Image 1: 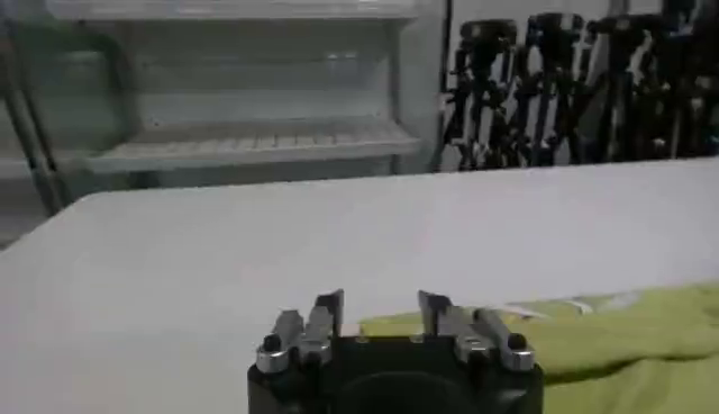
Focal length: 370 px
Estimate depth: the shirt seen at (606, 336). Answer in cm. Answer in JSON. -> {"answer_cm": 27.5}
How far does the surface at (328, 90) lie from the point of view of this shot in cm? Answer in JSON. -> {"answer_cm": 132.4}
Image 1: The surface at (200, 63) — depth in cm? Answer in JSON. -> {"answer_cm": 122.2}
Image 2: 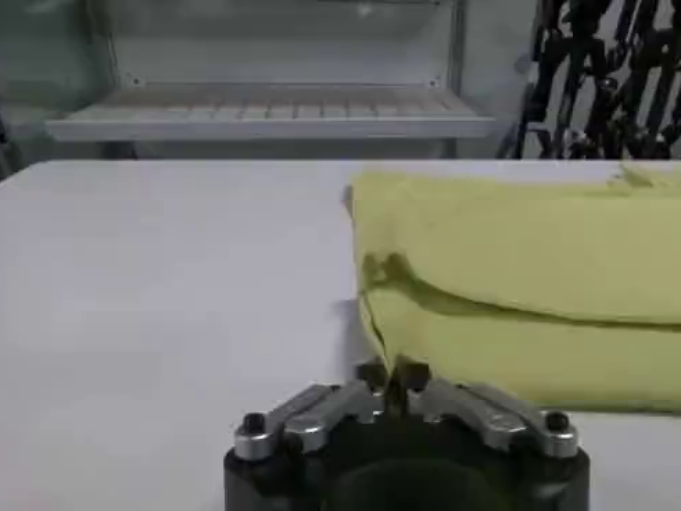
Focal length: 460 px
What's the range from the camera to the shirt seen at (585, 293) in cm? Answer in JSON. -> {"answer_cm": 27.2}
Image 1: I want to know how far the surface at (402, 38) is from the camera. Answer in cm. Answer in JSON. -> {"answer_cm": 117.7}
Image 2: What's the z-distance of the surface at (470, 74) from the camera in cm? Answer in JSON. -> {"answer_cm": 109.7}
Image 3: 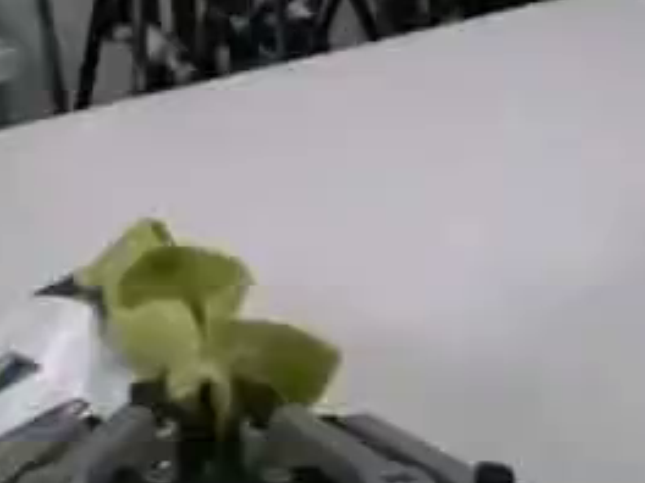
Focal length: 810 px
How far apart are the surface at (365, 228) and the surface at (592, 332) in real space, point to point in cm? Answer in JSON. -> {"answer_cm": 12.6}
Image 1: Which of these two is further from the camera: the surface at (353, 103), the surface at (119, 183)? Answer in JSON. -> {"answer": "surface at (353, 103)"}
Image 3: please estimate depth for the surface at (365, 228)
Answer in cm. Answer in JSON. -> {"answer_cm": 44.1}
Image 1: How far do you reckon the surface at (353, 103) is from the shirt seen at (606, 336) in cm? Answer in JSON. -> {"answer_cm": 120.5}
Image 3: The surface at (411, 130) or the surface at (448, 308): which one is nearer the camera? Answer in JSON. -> {"answer": "surface at (448, 308)"}
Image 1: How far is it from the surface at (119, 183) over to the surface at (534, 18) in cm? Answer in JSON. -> {"answer_cm": 138.8}
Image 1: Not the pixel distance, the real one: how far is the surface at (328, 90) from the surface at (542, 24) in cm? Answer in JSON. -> {"answer_cm": 72.6}
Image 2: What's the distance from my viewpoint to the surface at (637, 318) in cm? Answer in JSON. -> {"answer_cm": 25.9}
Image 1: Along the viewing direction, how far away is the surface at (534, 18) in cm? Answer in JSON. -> {"answer_cm": 113.7}
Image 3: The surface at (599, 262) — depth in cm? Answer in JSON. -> {"answer_cm": 40.8}
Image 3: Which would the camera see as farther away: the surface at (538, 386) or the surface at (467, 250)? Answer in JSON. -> {"answer": "surface at (467, 250)"}
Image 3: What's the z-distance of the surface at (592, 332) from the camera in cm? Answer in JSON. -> {"answer_cm": 36.0}
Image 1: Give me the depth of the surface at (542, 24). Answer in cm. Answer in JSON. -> {"answer_cm": 115.8}
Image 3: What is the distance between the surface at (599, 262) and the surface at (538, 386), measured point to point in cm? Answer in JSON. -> {"answer_cm": 10.1}
